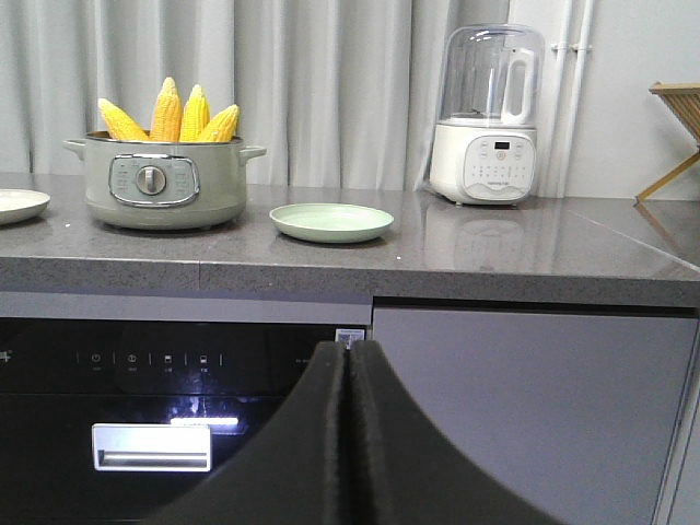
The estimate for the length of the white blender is 364 millimeters.
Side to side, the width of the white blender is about 215 millimeters.
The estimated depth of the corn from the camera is 932 millimeters.
